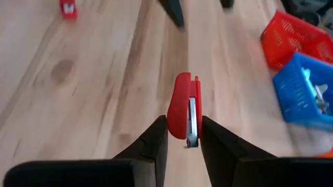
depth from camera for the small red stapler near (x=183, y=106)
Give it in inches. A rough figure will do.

approx. 4 inches

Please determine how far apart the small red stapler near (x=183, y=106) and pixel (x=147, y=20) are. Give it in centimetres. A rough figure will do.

approx. 22 centimetres

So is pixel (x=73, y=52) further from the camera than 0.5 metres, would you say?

nope

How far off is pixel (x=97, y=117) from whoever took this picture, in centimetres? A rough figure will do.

approx. 18 centimetres

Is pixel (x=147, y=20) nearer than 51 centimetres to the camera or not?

yep

